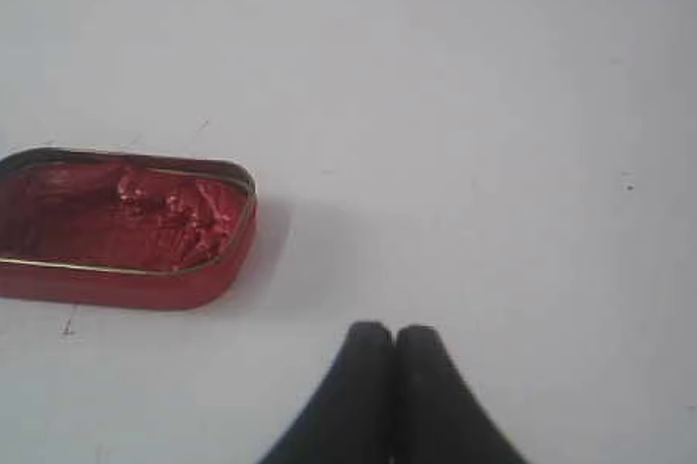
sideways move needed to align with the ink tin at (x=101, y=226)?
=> 132 millimeters left.
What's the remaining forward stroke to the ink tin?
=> 228 millimeters.
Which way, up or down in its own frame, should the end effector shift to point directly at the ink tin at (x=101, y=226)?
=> Down.
